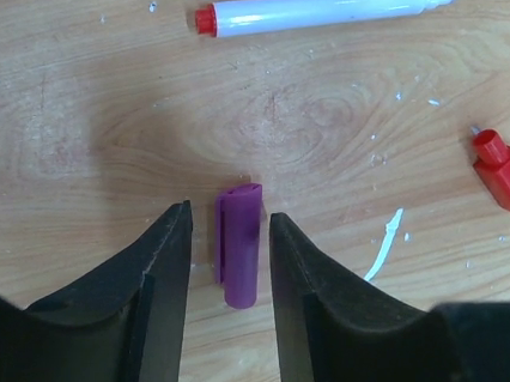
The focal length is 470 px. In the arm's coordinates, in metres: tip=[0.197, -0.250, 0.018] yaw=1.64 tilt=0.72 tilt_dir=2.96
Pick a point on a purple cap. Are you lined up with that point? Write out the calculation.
Purple cap: at (238, 205)
Where the gripper would land if lowered vertically: (228, 219)
Error right in the image ≈ 0.002 m
Error up in the image ≈ 0.005 m
Image right, in the arm's axes = (cos(yaw), sin(yaw)) = (cos(1.64), sin(1.64)) = (-0.069, 0.998)
Image up, in the arm's axes = (-sin(yaw), cos(yaw)) = (-0.998, -0.069)
Move = error right · image right + error up · image up = 0.002 · (-0.069, 0.998) + 0.005 · (-0.998, -0.069) = (-0.005, 0.002) m
Goal = tip + move = (0.197, -0.250) + (-0.005, 0.002) = (0.192, -0.248) m
Distance to move = √((-0.005)² + 0.002²) = 0.005 m
Lined up (within 0.02 m)? 0.005 < 0.02, so yes
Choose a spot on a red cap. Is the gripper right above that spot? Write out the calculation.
Red cap: at (502, 165)
Where the gripper would land if lowered vertically: (228, 219)
Error right in the image ≈ 0.095 m
Error up in the image ≈ 0.016 m
Image right, in the arm's axes = (cos(yaw), sin(yaw)) = (cos(1.64), sin(1.64)) = (-0.069, 0.998)
Image up, in the arm's axes = (-sin(yaw), cos(yaw)) = (-0.998, -0.069)
Move = error right · image right + error up · image up = 0.095 · (-0.069, 0.998) + 0.016 · (-0.998, -0.069) = (-0.023, 0.094) m
Goal = tip + move = (0.197, -0.250) + (-0.023, 0.094) = (0.174, -0.156) m
Distance to move = √((-0.023)² + 0.094²) = 0.097 m
Lined up (within 0.02 m)? 0.097 ≥ 0.02, so no
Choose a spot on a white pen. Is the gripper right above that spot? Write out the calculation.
White pen: at (291, 12)
Where the gripper would land if lowered vertically: (228, 219)
Error right in the image ≈ 0.016 m
Error up in the image ≈ 0.063 m
Image right, in the arm's axes = (cos(yaw), sin(yaw)) = (cos(1.64), sin(1.64)) = (-0.069, 0.998)
Image up, in the arm's axes = (-sin(yaw), cos(yaw)) = (-0.998, -0.069)
Move = error right · image right + error up · image up = 0.016 · (-0.069, 0.998) + 0.063 · (-0.998, -0.069) = (-0.064, 0.012) m
Goal = tip + move = (0.197, -0.250) + (-0.064, 0.012) = (0.133, -0.238) m
Distance to move = √((-0.064)² + 0.012²) = 0.065 m
Lined up (within 0.02 m)? 0.065 ≥ 0.02, so no
